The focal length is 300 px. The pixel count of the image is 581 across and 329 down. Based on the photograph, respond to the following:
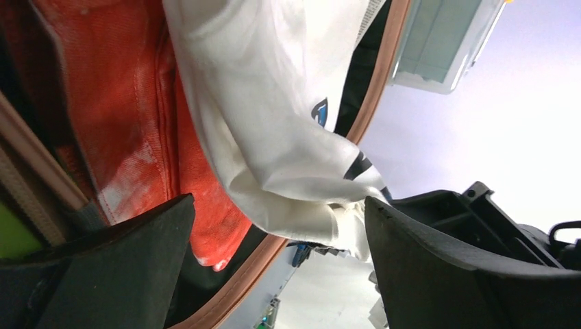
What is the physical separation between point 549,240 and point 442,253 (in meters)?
0.267

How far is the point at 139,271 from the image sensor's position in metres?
0.096

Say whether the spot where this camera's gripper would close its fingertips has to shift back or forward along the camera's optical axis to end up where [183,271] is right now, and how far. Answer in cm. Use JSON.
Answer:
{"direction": "forward", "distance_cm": 10.7}

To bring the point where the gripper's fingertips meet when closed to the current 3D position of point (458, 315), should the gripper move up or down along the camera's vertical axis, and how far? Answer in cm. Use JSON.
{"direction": "down", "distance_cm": 1.7}

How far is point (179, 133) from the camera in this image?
16.2 centimetres

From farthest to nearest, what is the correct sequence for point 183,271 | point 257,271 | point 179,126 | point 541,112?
point 541,112, point 257,271, point 183,271, point 179,126

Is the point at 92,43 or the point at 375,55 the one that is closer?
the point at 92,43

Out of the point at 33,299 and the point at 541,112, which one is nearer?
the point at 33,299

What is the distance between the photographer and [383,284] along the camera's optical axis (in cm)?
11.9

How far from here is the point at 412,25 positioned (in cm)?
42.7

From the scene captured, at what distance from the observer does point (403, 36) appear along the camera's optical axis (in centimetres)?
42.9

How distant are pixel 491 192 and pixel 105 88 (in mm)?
257

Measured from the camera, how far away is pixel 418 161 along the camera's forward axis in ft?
2.484

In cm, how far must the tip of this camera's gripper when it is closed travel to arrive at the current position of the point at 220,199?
7.0

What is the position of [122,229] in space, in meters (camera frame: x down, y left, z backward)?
(0.021, 0.054, -0.095)

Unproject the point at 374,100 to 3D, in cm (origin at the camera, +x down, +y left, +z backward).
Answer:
(-10.0, -12.9, -44.8)

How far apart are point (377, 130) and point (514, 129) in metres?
0.287

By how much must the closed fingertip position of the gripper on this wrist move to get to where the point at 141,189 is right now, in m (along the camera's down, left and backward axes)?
(-0.005, 0.076, -0.014)

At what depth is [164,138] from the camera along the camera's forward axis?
16.3cm

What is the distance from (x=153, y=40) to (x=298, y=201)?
0.327ft

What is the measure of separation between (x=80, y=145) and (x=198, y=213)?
0.278ft

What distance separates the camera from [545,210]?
66.1cm

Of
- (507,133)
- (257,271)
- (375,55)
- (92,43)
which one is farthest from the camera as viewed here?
(507,133)

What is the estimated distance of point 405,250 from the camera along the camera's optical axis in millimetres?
97

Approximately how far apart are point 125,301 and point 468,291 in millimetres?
92

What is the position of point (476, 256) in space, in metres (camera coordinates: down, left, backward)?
(0.023, -0.049, -0.076)

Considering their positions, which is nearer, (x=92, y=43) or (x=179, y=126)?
(x=92, y=43)
